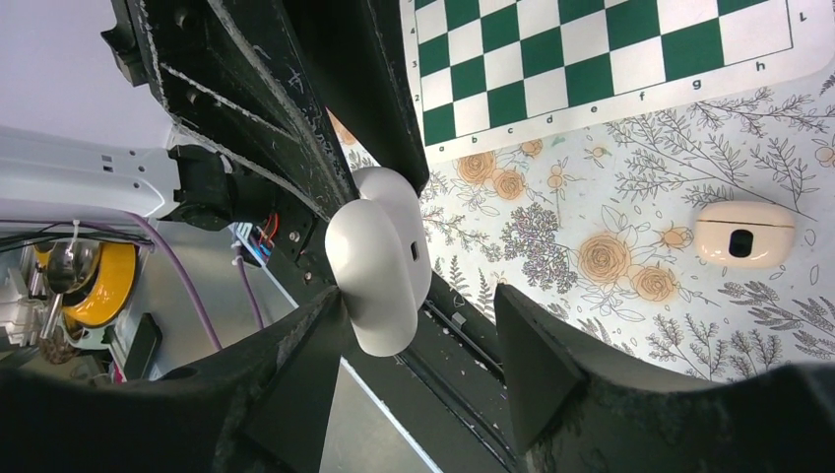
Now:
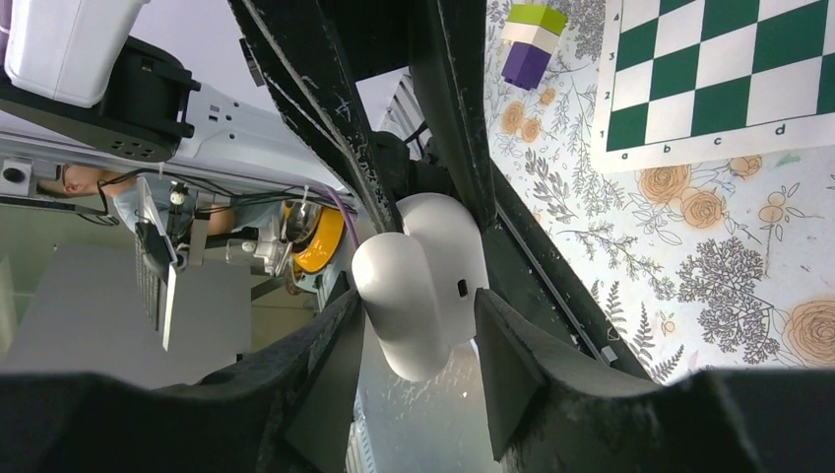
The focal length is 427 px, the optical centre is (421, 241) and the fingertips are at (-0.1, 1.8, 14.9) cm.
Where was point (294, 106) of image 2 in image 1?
[209, 95]
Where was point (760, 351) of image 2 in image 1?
[567, 282]
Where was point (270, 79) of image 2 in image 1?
[171, 69]
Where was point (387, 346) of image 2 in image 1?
[364, 334]
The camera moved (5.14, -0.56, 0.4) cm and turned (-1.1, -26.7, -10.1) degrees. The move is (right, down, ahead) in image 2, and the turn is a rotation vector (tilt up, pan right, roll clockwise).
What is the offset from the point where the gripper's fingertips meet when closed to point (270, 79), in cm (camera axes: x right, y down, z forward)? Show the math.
In image 1: (171, 69)
Lens distortion: small
With the camera's turn undone = (171, 69) rotated by (1.1, 26.7, 10.1) degrees = (421, 61)
Shift in x = 421 − 270 = 151 px
Pixels from centre = 421 − 421 = 0 px
Depth = (focal length × move right − pixels from centre × move ahead) / shift = (427 × 5.14 − 0 × 0.4) / 151 = (2194.78 − 0) / 151 = 2194.78 / 151 = 14.5 cm
Right of the camera = (x − centre x) × depth / focal length = (270 − 421) × 14.5 / 427 = -5.1 cm
Down from the camera = (y − centre y) × depth / focal length = (79 − 241) × 14.5 / 427 = -5.5 cm
Offset = (right, down, depth) − fingertips = (-5.1, -5.5, 14.5) − (-0.1, 1.8, 14.9) = (-5.0, -7.3, -0.4) cm
Between the fingers? no
